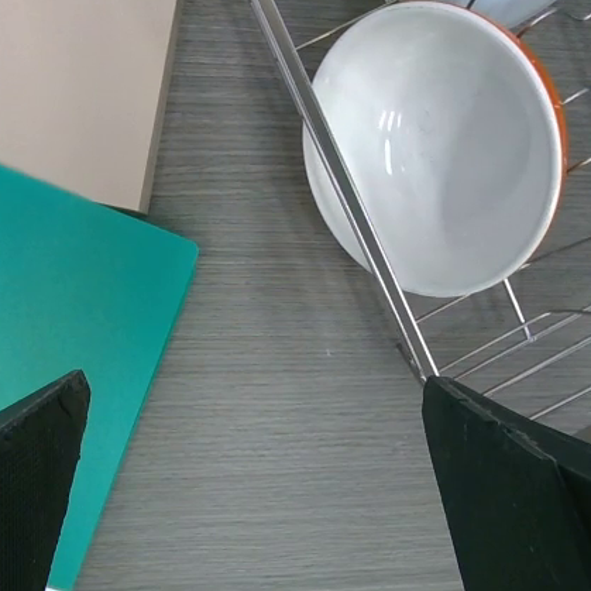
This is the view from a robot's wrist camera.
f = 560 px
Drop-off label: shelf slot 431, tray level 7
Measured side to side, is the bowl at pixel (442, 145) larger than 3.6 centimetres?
yes

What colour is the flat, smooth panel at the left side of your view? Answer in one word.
Teal

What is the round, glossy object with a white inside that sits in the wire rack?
It is a bowl.

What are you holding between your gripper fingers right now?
Nothing is held between my gripper fingers.

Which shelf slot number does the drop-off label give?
The label gives shelf slot 431.

